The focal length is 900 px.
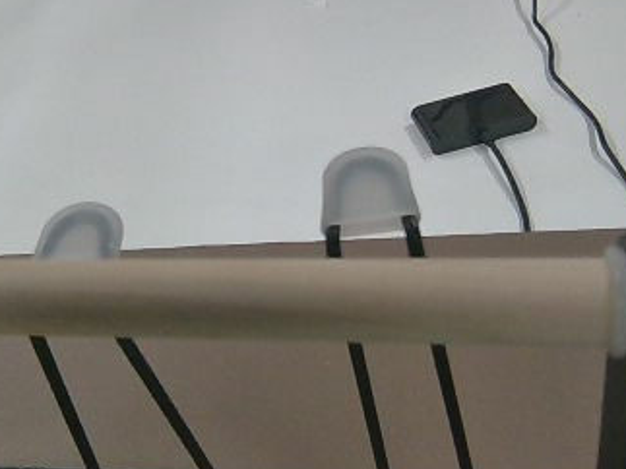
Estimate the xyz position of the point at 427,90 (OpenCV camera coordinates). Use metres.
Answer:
(0.085, -0.108, 0.677)

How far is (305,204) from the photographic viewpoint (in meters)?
0.597

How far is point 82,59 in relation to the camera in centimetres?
78.5

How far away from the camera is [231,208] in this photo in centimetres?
60.6

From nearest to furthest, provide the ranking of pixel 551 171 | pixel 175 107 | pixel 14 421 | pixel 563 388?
1. pixel 563 388
2. pixel 14 421
3. pixel 551 171
4. pixel 175 107

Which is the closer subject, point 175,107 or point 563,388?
point 563,388

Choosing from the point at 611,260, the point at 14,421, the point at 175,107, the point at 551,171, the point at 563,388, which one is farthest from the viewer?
the point at 175,107

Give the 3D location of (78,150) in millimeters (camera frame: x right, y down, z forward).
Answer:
(-181, -65, 681)

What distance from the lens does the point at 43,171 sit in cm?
66.6

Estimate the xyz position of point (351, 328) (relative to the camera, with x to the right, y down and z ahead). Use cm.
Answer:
(0.6, 1.5, 14.9)

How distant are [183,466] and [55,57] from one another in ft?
1.808

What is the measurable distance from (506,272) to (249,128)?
0.539 m

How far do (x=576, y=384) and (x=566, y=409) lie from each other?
1.2 centimetres

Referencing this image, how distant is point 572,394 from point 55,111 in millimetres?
520

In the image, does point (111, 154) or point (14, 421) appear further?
point (111, 154)

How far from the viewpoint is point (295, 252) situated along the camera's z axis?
41.2 centimetres

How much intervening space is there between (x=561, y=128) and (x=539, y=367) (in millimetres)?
309

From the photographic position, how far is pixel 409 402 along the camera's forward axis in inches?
13.52

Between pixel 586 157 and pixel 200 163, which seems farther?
pixel 200 163

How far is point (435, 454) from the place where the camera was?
326mm

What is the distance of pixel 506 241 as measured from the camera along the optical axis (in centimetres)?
39.9

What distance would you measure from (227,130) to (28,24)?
304mm

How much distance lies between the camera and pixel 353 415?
343mm
